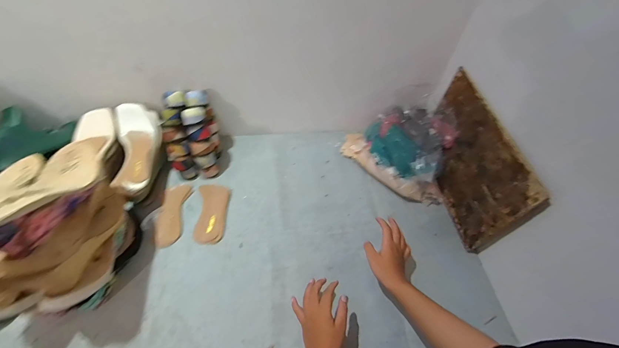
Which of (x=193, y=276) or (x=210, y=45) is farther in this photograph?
(x=210, y=45)

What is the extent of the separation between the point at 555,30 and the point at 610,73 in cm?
10.1

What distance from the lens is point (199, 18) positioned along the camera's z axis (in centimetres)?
63.8

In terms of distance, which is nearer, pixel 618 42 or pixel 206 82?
pixel 618 42

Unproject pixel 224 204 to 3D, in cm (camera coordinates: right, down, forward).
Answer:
(-21.8, 7.8, 73.5)

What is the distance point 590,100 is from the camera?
0.474m

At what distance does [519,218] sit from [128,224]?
0.806m

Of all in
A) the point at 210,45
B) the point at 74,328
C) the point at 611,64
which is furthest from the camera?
the point at 210,45

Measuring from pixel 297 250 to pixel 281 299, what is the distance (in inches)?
4.44

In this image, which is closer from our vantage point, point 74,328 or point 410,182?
point 74,328

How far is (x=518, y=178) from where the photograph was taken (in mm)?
530

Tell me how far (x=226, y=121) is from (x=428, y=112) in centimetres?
56.8

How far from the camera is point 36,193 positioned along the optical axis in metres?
0.414

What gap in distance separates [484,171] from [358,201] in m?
0.291

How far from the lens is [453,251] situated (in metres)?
0.677

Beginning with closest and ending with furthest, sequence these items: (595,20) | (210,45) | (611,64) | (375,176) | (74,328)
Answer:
(595,20)
(611,64)
(74,328)
(210,45)
(375,176)

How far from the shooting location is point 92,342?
55.0 cm

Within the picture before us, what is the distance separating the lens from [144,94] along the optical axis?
28.47 inches

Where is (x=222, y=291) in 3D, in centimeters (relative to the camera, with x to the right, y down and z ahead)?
(-18.2, 24.6, 60.1)

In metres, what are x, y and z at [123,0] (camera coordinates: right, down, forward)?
(-0.375, -0.351, 0.582)

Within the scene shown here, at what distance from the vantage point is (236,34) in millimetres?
675

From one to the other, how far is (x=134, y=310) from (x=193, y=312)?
12.3cm

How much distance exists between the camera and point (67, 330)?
553 millimetres
